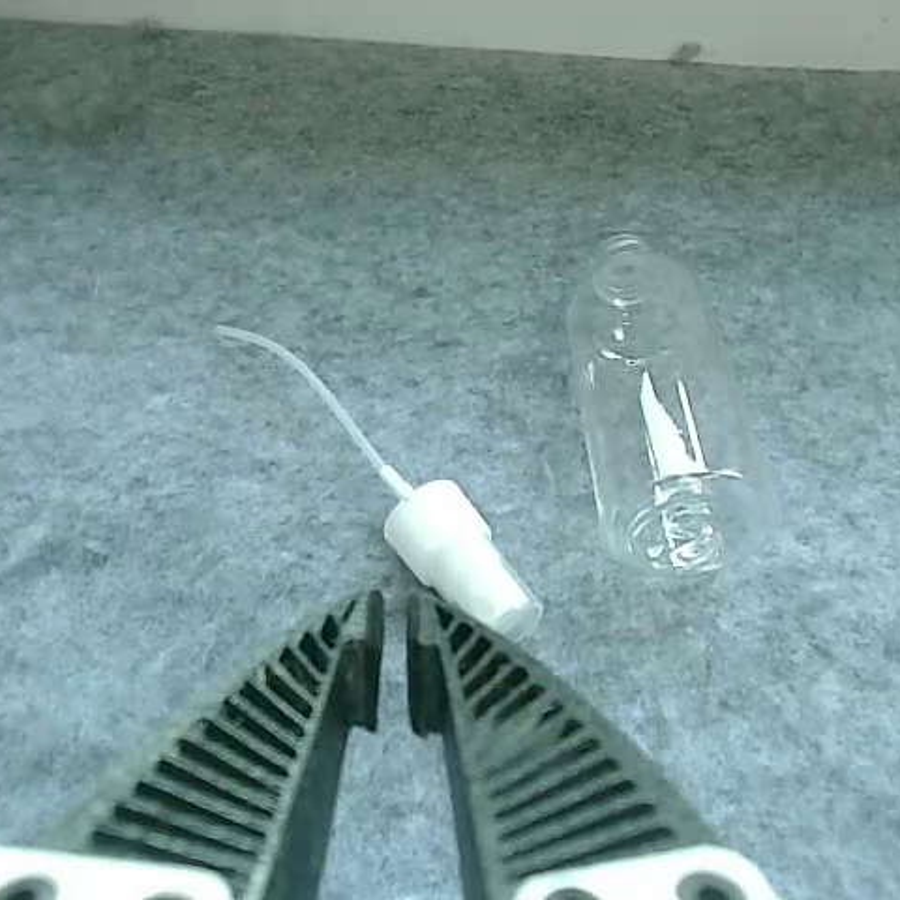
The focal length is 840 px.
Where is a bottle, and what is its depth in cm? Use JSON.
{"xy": [683, 497], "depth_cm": 23.3}
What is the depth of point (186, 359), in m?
0.27
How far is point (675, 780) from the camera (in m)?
0.18
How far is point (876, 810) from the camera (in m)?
0.18
